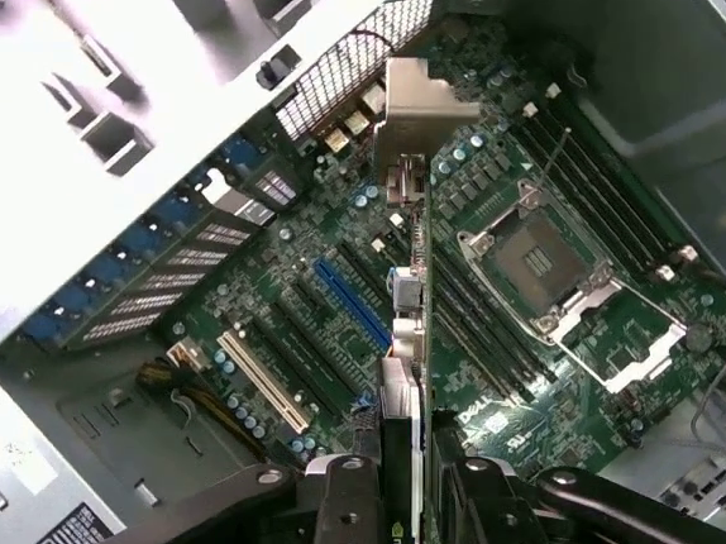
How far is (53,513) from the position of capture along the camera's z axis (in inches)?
8.15

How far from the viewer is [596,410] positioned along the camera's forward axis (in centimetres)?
34.2

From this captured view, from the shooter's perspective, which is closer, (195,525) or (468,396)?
(195,525)

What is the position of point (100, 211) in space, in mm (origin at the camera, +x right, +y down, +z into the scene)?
(-104, -24, 200)

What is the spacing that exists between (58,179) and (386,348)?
26.9cm

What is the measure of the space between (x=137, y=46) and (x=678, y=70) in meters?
0.35

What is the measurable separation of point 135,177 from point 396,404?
0.452 ft

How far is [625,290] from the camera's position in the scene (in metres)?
0.34

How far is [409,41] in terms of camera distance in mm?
306

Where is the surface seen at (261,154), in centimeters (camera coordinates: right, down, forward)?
(-4.8, -5.6, 23.9)

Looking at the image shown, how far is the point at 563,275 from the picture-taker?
1.116 ft

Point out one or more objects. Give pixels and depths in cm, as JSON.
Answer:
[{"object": "green motherboard", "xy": [579, 339], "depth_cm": 34.1}, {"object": "gpu", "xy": [405, 389], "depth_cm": 14.5}, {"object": "square processor socket", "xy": [535, 257], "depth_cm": 34.3}]

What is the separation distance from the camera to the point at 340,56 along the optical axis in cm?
24.5

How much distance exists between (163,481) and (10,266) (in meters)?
0.23

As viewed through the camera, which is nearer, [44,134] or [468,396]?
[468,396]

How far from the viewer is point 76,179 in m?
0.37

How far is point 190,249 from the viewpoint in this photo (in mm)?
267

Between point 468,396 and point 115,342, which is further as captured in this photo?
point 468,396
